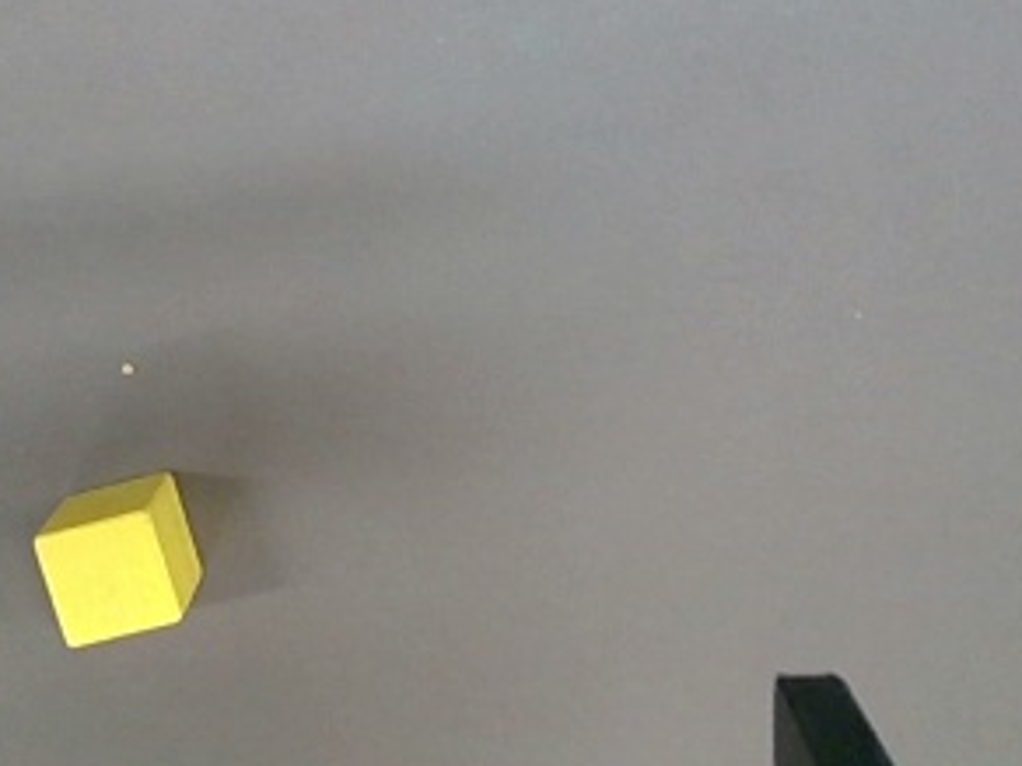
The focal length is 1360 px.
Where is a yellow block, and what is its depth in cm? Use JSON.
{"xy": [113, 561], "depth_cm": 53.1}
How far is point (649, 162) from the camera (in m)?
0.559
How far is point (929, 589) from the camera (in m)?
0.586
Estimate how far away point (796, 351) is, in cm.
57.1
